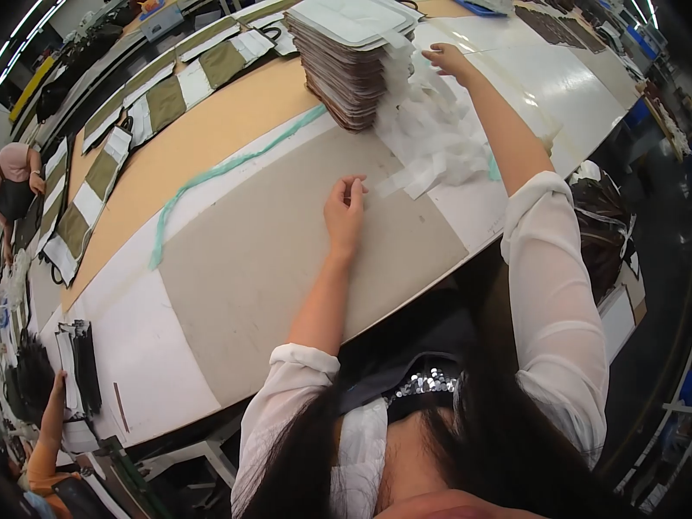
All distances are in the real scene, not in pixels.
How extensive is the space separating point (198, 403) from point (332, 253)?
1.297 feet

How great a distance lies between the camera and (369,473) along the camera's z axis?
163mm

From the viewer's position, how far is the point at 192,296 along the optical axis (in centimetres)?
45.7

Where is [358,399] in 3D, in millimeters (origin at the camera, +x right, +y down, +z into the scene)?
(14, 159, 274)

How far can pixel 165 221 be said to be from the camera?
486 millimetres

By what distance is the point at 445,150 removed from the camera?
17.88 inches

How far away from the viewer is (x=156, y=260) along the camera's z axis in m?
0.469

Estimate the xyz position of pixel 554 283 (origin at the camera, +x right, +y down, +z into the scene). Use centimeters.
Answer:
(20.1, 2.3, 19.7)

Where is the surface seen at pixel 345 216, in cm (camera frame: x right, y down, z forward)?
(-0.1, -6.6, 40.9)

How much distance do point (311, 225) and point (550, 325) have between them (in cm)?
40.5

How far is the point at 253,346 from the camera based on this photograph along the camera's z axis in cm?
43.5

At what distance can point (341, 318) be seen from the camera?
41.5 centimetres

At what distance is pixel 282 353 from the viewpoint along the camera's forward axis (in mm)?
359

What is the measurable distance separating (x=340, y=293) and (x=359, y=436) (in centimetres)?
22.5

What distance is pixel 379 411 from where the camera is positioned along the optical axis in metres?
0.263
